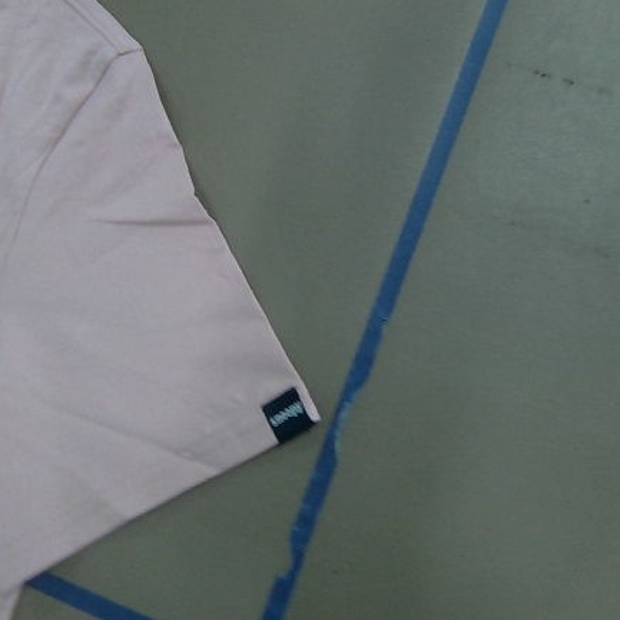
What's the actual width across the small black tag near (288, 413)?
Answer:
1.9 centimeters.
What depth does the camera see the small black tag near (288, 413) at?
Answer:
32.1 centimeters.
